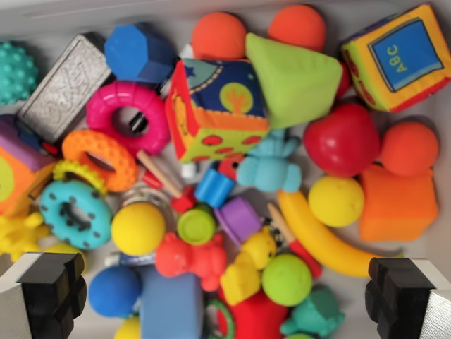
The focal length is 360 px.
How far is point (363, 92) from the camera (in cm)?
37.5
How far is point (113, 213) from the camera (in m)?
0.467
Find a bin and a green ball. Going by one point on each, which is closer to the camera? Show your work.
Bin: at (42, 21), depth ≈ 34.5 cm
Green ball: at (287, 279), depth ≈ 43.0 cm
Compare the depths: 34.5 < 43.0
Closer: bin
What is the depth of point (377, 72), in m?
0.337
